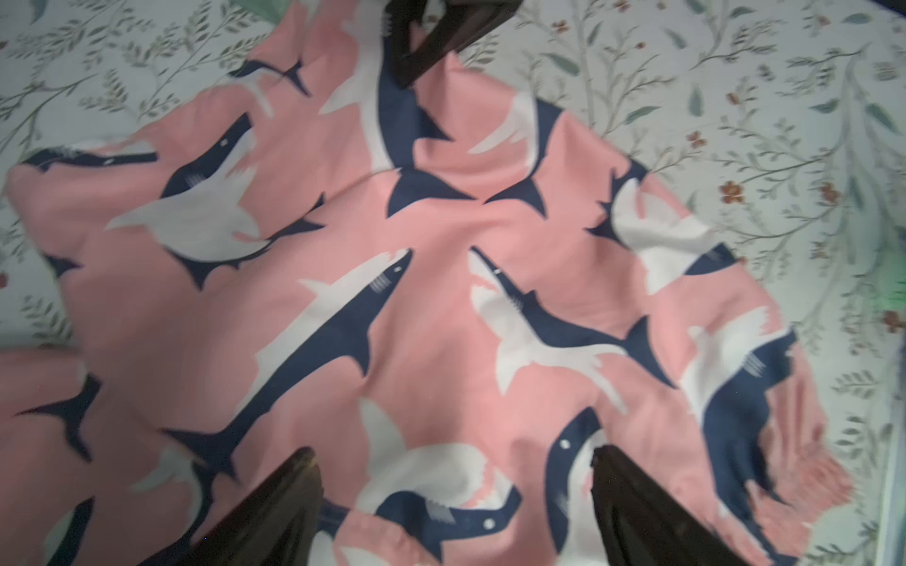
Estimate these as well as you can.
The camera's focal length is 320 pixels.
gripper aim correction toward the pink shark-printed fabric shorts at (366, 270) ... Left 5.1 centimeters, then up 0.9 centimeters
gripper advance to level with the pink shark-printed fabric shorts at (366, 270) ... 10.7 centimeters
